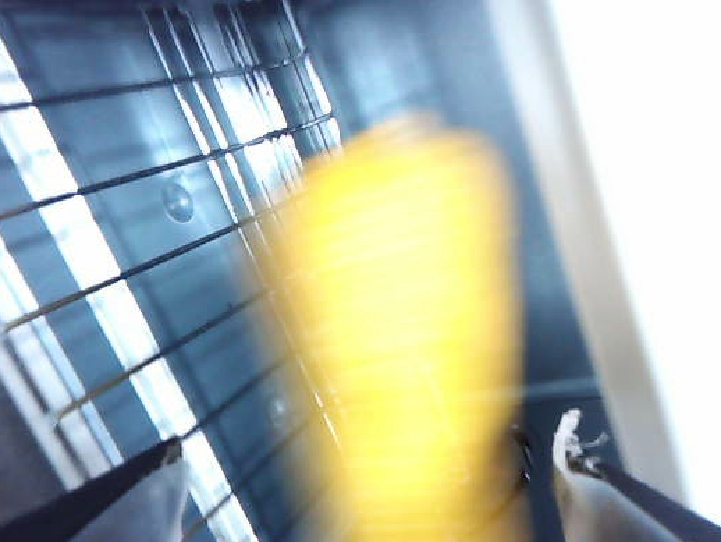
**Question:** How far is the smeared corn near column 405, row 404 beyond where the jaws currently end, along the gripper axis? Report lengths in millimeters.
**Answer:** Roughly 101 mm ahead of the tips.

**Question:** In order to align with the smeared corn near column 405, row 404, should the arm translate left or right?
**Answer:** My answer: right.

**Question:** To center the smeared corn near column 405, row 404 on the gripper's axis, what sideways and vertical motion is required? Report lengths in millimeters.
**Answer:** Go 12 mm to the right and 41 mm down.

